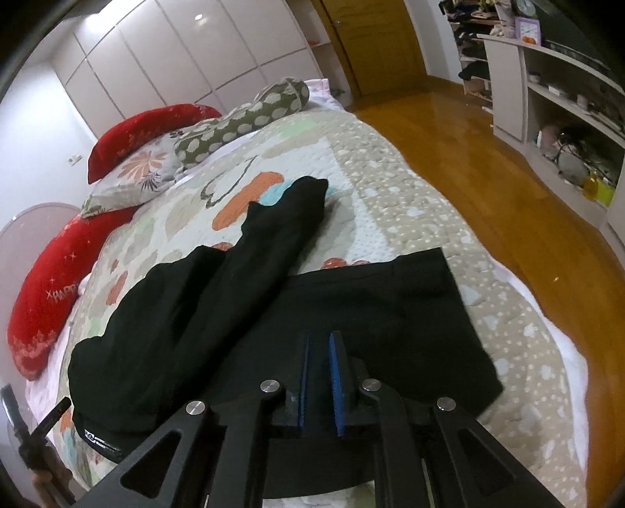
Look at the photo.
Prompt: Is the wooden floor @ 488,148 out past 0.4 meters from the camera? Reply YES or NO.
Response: YES

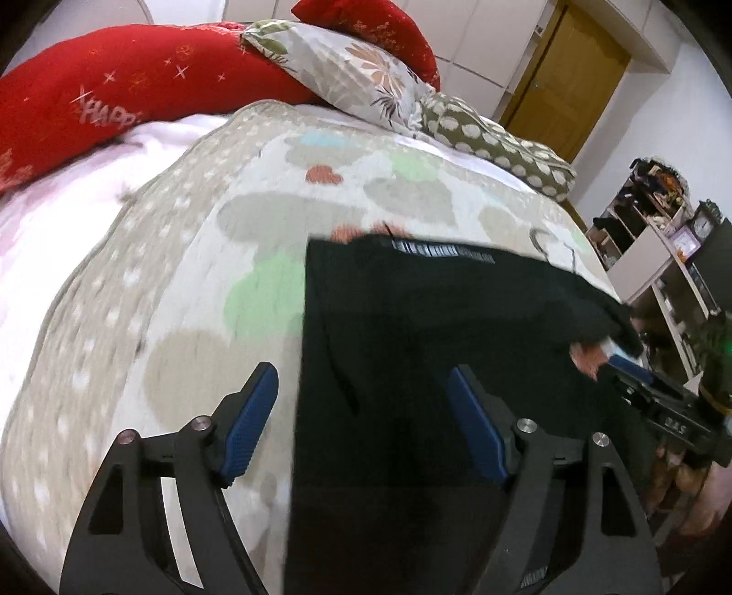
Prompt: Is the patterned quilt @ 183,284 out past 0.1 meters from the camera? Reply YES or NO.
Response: YES

